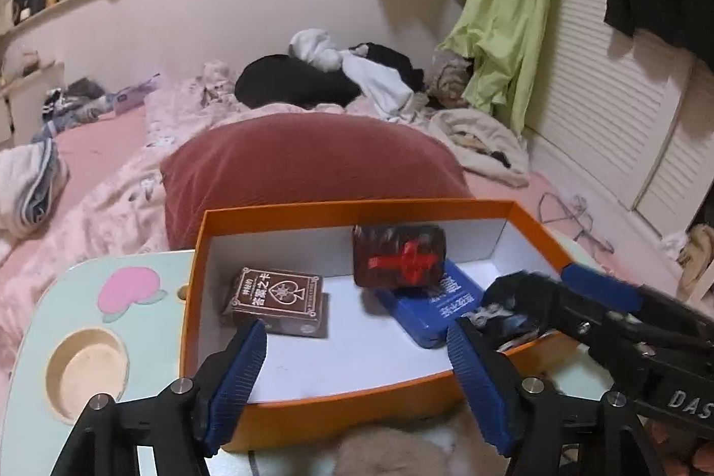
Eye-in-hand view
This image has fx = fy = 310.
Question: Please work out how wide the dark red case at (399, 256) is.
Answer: Somewhere near 4.3 centimetres.

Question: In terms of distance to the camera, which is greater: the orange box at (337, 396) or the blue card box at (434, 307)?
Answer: The blue card box is farther.

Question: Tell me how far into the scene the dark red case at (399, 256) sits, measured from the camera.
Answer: 19.2 centimetres or so.

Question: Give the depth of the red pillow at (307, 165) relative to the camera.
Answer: Depth: 27.7 centimetres.

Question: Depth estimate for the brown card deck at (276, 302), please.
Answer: About 18.8 centimetres.

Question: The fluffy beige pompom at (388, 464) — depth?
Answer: I'd say 11.0 centimetres.

